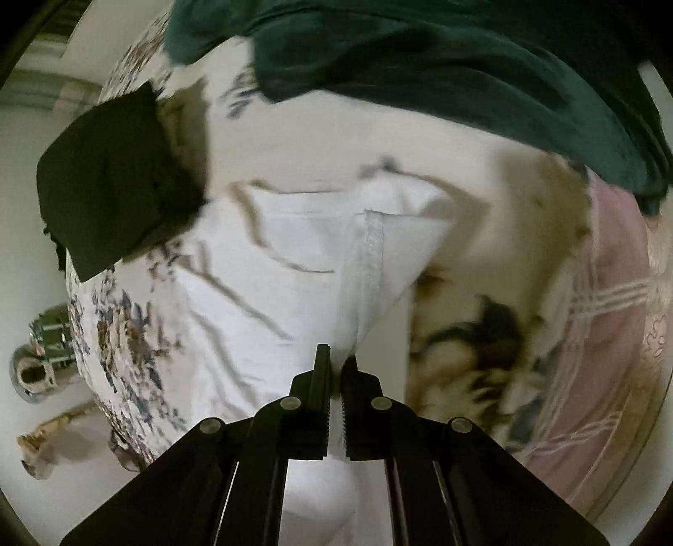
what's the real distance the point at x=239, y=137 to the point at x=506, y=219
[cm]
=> 21.8 centimeters
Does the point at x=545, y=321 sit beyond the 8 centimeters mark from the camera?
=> yes
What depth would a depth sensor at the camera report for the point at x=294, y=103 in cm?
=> 17.0 centimeters
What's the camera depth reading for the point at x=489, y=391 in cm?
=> 14.7 centimeters
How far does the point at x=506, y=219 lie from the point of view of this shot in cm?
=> 12.9 centimeters
